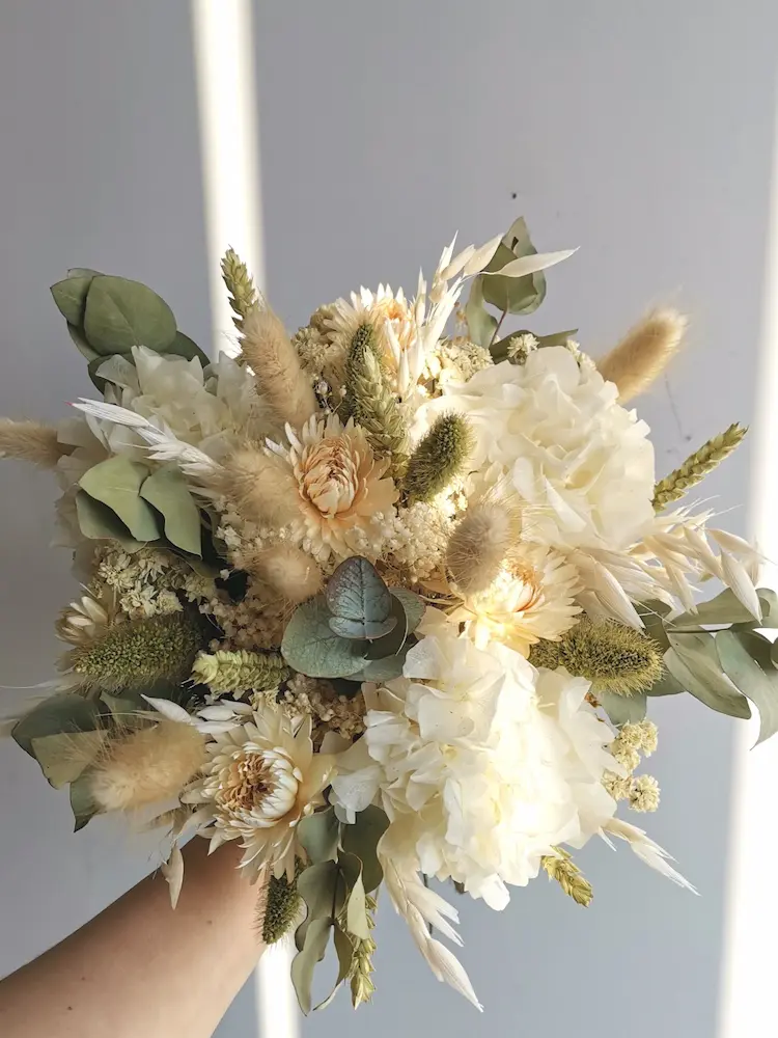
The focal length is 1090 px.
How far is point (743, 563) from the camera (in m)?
0.44
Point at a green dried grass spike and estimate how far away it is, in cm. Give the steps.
Pixel: (373, 400)
Endpoints: (354, 333), (397, 472)
Size in the image = √((397 − 354)² + (472 − 333)²) = 145 px
Actual size ≈ 5.5 cm
Distance = focal length × actual size / size in the image = 1090 × 5.5 / 145 = 41.3 cm
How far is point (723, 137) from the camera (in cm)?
60.8
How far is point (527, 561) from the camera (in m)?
0.42
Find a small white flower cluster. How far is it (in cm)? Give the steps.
Pixel: (148, 581)
Endpoints: (95, 570), (214, 594)
Size in the image = √((214 − 95)² + (594 − 570)²) = 121 px
Actual size ≈ 4.9 cm
Distance = focal length × actual size / size in the image = 1090 × 4.9 / 121 = 44.1 cm
